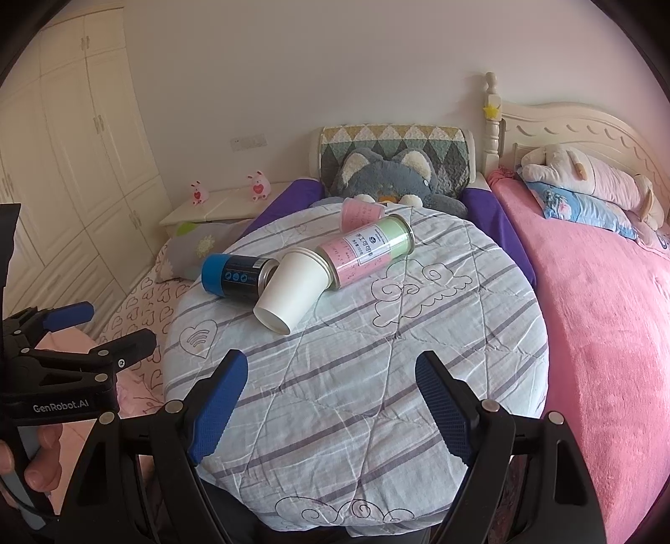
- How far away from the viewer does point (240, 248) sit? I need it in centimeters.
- Approximately 48.5 centimeters.
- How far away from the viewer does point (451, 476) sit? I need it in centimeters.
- Approximately 15.5 centimeters.
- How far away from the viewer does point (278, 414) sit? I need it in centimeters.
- Approximately 22.9 centimeters.
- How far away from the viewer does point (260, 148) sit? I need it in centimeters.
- Approximately 137.8 centimeters.
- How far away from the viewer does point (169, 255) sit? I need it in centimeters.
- Approximately 120.2 centimeters.
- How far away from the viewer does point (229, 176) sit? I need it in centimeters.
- Approximately 155.2 centimeters.
